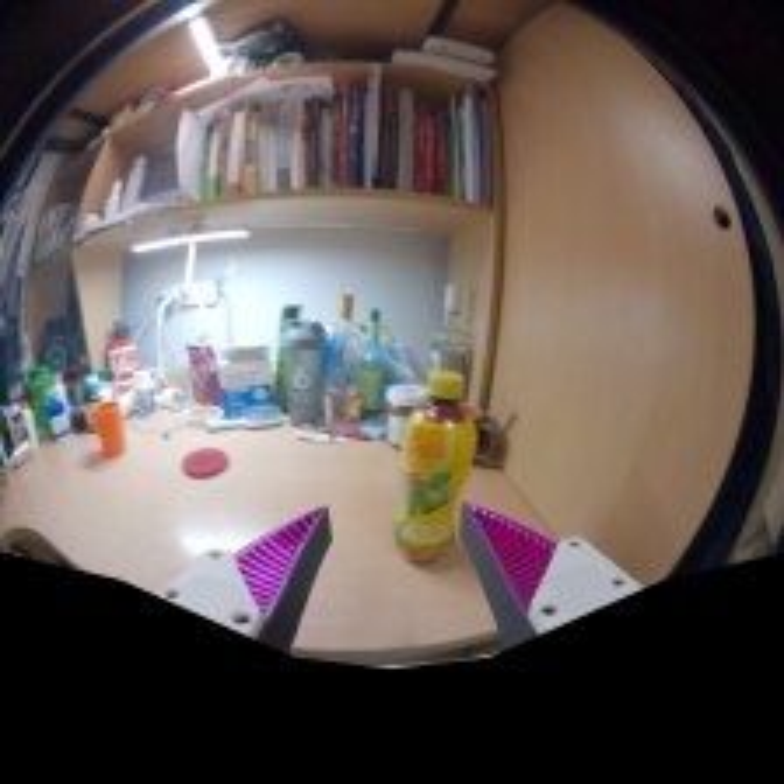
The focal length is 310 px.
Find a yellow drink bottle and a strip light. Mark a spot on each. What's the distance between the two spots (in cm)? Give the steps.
Yellow drink bottle: at (439, 442), depth ≈ 25.5 cm
Strip light: at (229, 232), depth ≈ 49.0 cm
Offset across the image ≈ 51.8 cm
Depth offset = 49.0 − 25.5 = 23.5 cm
Straight-line distance = √(offset across the image² + depth offset²) = √(51.8² + 23.5²) = 56.9 cm
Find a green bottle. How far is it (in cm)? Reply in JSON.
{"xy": [372, 369], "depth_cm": 66.0}
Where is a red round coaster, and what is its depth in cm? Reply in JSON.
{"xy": [201, 463], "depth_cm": 42.9}
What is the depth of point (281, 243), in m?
0.77
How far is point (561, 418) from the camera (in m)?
0.37
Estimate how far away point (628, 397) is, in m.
0.25
